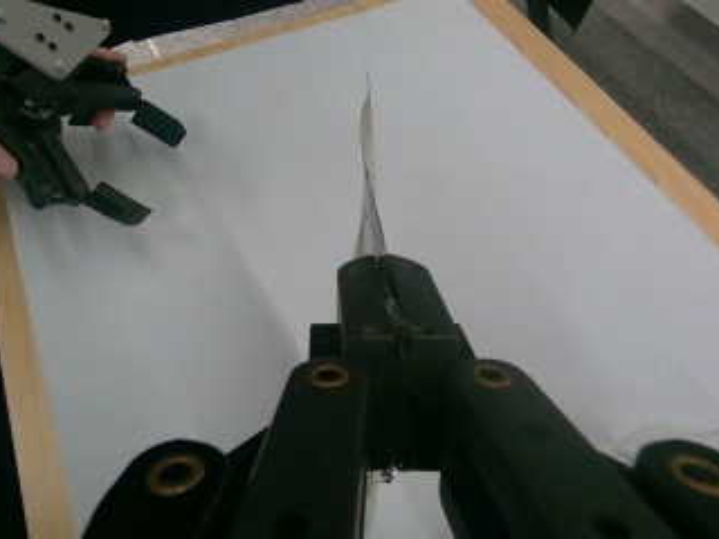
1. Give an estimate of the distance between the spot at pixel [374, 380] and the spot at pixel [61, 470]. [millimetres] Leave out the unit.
309
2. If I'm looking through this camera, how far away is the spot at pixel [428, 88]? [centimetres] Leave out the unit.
46.9
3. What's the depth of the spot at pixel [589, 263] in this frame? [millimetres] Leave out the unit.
387
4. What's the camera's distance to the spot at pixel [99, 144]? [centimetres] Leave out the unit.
41.5
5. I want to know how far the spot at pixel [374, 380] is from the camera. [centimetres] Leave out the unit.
8.1
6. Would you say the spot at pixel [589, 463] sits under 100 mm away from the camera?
yes
